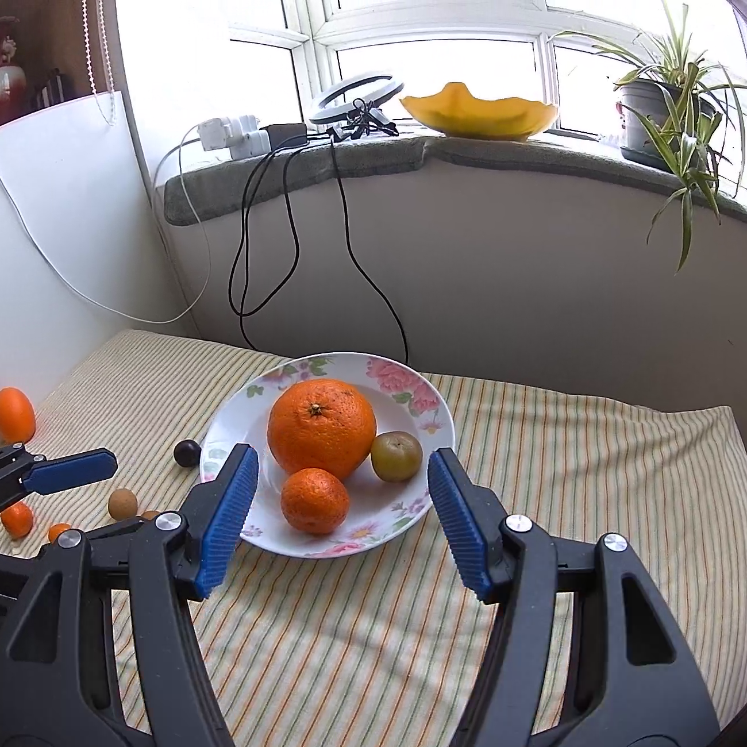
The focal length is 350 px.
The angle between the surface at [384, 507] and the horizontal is 27°.
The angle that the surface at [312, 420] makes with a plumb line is 71°.
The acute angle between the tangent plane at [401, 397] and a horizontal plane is 32°.
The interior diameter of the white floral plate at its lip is 16.7 centimeters.
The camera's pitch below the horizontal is 41°.
